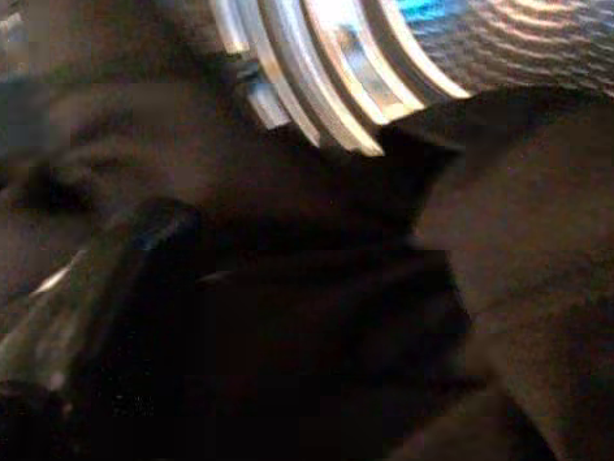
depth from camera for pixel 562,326 6.1 centimetres
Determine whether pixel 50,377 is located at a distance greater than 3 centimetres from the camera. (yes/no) yes
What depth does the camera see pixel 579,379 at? 6.0 centimetres
